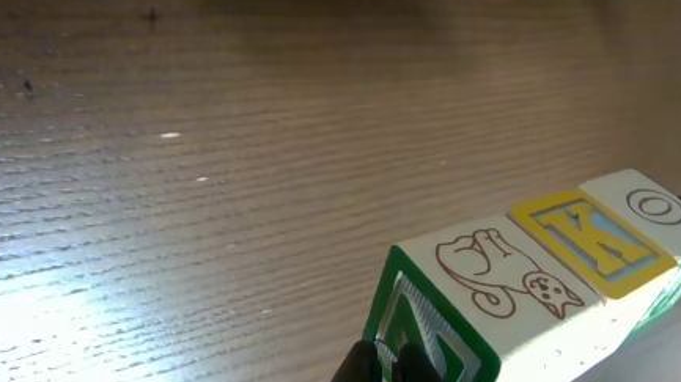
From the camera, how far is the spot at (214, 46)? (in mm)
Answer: 166 mm
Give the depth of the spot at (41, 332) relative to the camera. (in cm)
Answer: 16 cm
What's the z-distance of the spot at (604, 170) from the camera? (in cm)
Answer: 30 cm
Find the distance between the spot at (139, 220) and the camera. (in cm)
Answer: 17 cm
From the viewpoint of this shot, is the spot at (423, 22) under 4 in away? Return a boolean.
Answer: false
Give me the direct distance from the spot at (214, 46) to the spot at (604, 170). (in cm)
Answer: 25 cm
